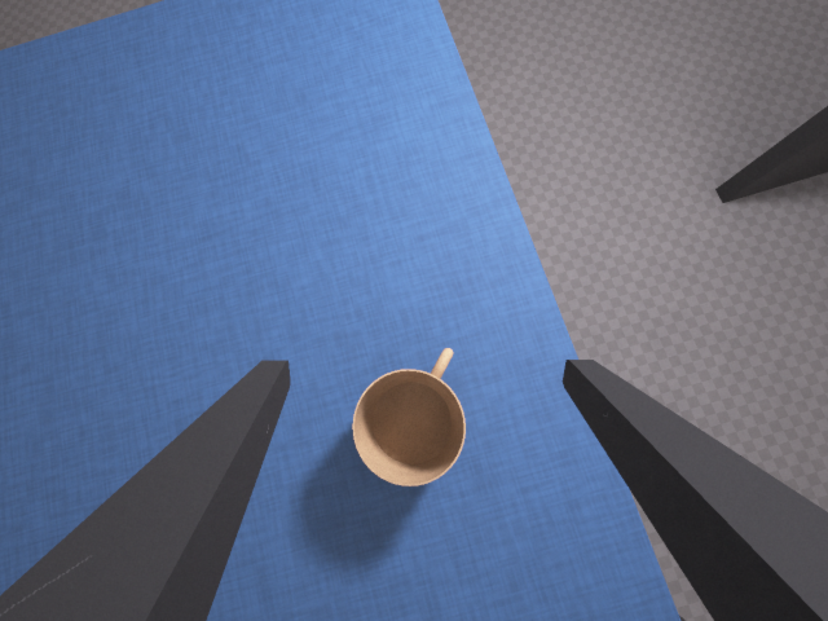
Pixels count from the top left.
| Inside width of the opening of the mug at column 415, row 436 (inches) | 3.5 |
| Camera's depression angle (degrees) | 77 |
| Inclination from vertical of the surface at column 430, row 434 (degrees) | 90 |
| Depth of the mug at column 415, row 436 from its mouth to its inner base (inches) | 2.9 |
